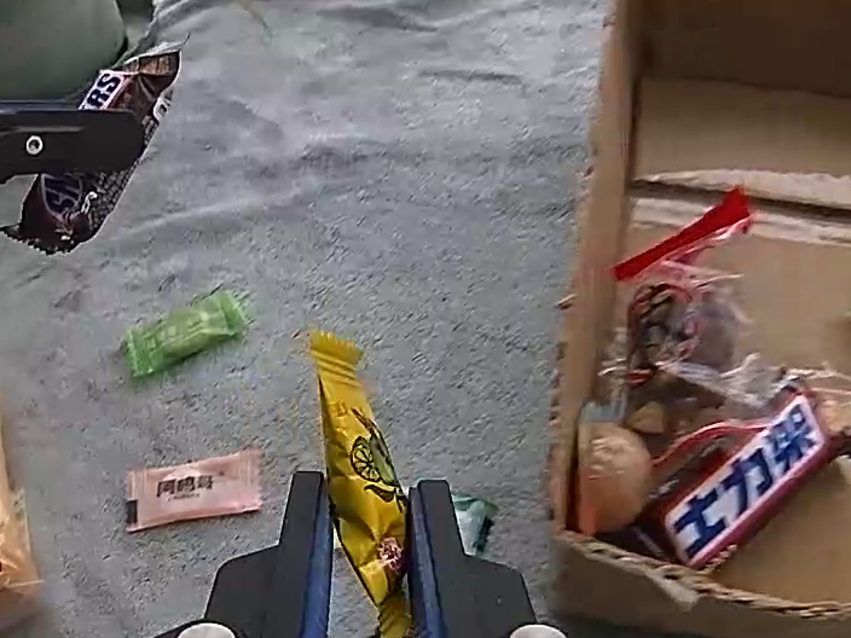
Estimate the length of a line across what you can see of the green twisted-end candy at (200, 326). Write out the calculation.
Real size: about 5.4 cm
Endpoints: (124, 359), (250, 306)
Apparent size = sqrt((250 - 124)^2 + (359 - 306)^2) = 137 px
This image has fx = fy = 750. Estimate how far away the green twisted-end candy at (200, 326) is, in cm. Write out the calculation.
Distance from the camera = focal length * real size / apparent size = 750 * 5.4 / 137 = 29.6 cm
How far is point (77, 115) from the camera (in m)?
0.198
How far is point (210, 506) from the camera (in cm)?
23.5
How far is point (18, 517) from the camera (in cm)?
24.6
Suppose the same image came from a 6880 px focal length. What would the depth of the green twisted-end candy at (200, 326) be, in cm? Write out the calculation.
Distance from the camera = focal length * real size / apparent size = 6880 * 5.4 / 137 = 271.2 cm
